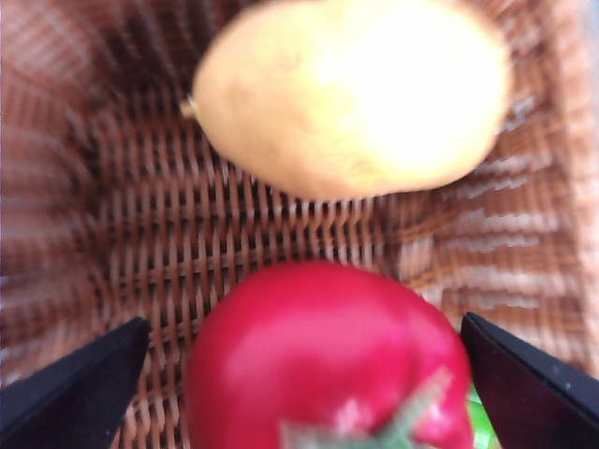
To point right at the rounded orange fruit, I need to shift one centimetre to the right and six centimetres up.
From the lens, the rounded orange fruit is about eleven centimetres away.
Looking through the camera, the tomato is about nine centimetres away.
